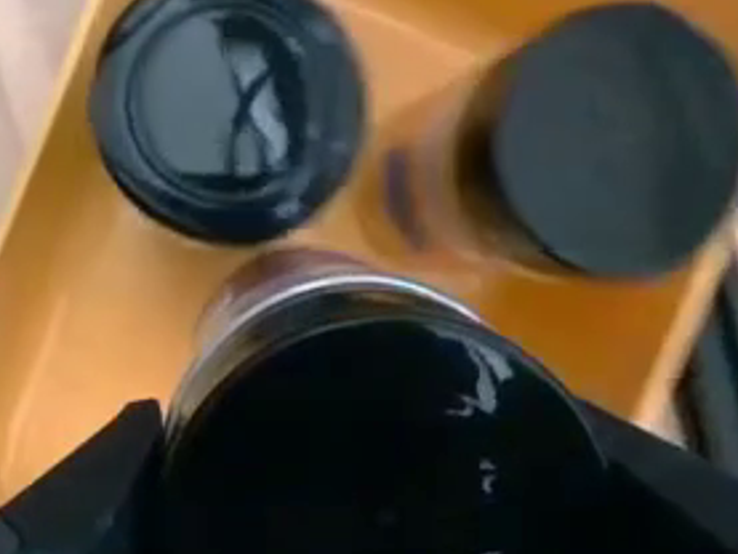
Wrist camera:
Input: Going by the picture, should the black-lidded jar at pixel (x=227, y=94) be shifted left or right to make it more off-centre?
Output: left
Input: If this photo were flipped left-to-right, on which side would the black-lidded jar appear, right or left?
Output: right
